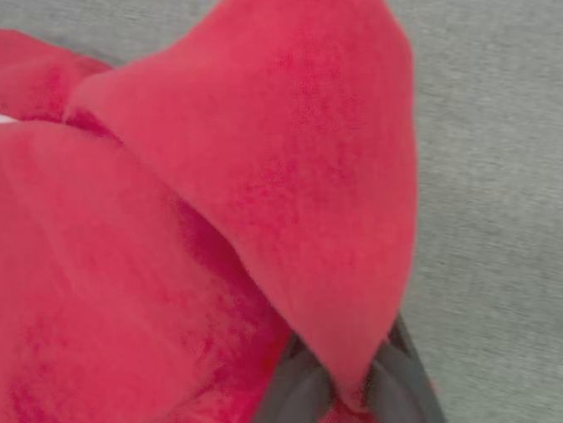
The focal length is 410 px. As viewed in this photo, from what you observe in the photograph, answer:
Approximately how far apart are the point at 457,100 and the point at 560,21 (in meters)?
0.06

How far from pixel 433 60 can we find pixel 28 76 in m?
0.17

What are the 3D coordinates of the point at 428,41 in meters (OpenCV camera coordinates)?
(0.065, -0.075, 0.175)

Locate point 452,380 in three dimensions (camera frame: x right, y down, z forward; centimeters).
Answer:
(6.7, 6.6, 15.2)

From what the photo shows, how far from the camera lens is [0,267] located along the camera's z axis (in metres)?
0.17

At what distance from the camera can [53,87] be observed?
18.3cm

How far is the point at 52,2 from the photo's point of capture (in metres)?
0.21

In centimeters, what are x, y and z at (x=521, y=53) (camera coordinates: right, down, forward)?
(10.5, -7.0, 16.8)

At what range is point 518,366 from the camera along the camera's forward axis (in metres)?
0.15

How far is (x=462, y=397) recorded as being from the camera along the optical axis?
0.494ft

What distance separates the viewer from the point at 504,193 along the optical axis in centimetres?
15.9

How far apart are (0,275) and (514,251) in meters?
0.20

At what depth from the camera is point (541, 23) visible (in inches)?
6.68

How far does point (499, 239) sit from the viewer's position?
15.6 cm

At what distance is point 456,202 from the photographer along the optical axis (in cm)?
16.2
